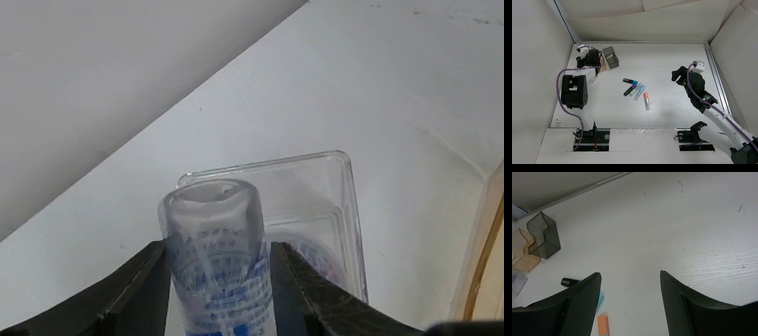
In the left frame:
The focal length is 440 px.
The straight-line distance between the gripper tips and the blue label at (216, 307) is 2.1 cm.
